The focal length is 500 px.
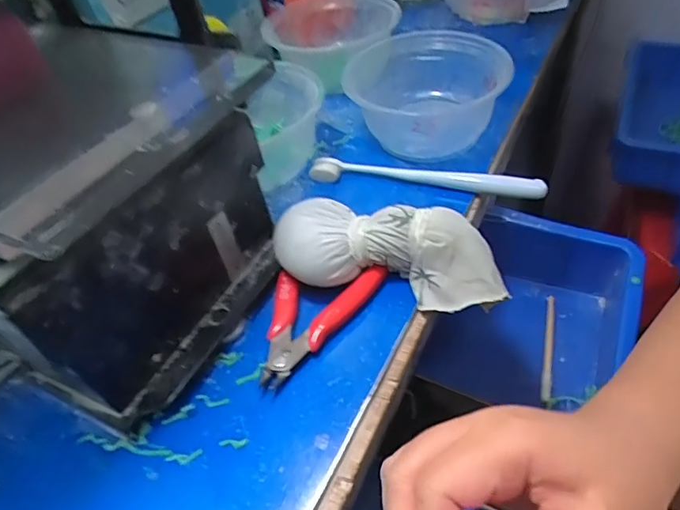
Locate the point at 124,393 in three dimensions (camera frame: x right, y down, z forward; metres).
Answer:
(-0.113, 0.073, 0.275)

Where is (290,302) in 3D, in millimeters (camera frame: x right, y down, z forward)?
(-31, 30, 322)

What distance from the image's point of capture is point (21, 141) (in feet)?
0.722

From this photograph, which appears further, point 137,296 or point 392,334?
point 392,334

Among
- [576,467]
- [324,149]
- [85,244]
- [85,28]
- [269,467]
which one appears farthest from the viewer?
[324,149]

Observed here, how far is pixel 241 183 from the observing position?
0.309m

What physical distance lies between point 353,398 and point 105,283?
0.139 m

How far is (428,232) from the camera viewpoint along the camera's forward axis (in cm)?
30.1

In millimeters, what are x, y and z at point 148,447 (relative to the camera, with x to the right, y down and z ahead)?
(-102, 104, 279)

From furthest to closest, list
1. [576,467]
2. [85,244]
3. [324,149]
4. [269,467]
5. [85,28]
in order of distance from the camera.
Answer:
[324,149]
[85,28]
[269,467]
[85,244]
[576,467]

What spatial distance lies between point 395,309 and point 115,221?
165mm

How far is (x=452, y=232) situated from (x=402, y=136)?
140 millimetres

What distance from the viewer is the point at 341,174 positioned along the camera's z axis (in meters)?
0.411

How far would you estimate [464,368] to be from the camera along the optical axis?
16.25 inches

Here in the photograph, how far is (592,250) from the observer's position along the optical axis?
0.417 m

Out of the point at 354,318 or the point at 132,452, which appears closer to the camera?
the point at 132,452

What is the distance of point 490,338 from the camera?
0.429 m

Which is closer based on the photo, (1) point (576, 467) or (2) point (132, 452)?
(1) point (576, 467)

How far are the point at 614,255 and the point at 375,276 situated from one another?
0.747 feet

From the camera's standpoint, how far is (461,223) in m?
0.312

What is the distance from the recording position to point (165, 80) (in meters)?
0.238

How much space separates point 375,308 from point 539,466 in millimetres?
157

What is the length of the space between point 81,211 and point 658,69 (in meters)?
0.877
